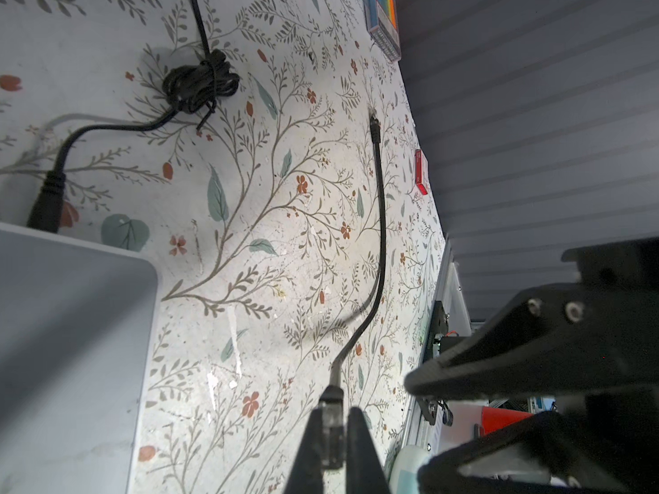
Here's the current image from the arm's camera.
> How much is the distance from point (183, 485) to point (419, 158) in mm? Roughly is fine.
544mm
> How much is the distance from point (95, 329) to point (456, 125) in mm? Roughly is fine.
643mm
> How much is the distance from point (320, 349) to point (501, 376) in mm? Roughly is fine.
178mm
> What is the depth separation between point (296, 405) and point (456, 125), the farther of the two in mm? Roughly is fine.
Close to 374mm.
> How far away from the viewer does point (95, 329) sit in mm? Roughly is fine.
111mm, roughly.
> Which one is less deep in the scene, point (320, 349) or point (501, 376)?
Point (501, 376) is nearer.
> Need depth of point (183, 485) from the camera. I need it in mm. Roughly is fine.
It's about 150mm away.
